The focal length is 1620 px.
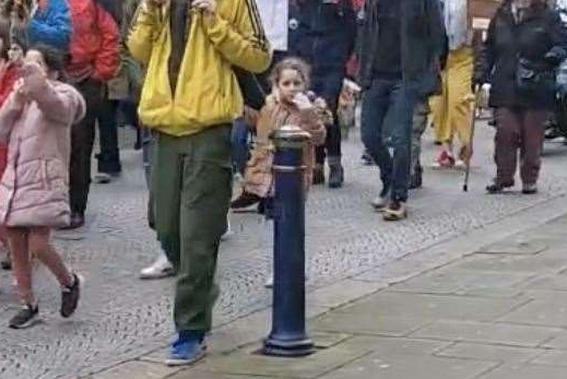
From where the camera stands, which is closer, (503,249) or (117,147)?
(503,249)

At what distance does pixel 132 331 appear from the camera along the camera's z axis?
315 inches

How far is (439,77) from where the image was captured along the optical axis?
11.6 metres

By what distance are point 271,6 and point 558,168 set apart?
4075 millimetres

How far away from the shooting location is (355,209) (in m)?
11.7

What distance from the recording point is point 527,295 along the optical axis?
865 cm

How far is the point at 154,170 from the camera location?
740 centimetres

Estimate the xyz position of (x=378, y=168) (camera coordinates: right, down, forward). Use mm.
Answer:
(771, -168, 13153)

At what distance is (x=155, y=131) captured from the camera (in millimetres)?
7391

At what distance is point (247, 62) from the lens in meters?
7.20

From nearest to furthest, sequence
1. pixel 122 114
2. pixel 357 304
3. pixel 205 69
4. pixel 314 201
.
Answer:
1. pixel 205 69
2. pixel 357 304
3. pixel 314 201
4. pixel 122 114

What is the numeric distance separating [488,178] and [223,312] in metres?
5.54

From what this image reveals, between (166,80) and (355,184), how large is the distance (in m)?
5.81

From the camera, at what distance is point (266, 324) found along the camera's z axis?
26.5 feet

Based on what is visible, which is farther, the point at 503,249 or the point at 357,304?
the point at 503,249

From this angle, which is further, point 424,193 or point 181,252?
point 424,193

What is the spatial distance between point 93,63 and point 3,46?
2.31 metres

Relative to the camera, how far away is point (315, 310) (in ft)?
27.5

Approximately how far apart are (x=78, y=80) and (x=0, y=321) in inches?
130

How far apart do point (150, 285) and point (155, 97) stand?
203 centimetres

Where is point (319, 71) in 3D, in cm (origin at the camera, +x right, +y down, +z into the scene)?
(29, -93, 1284)

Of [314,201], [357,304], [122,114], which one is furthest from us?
[122,114]

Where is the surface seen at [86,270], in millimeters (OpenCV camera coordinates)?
(-1138, 467, 9496)
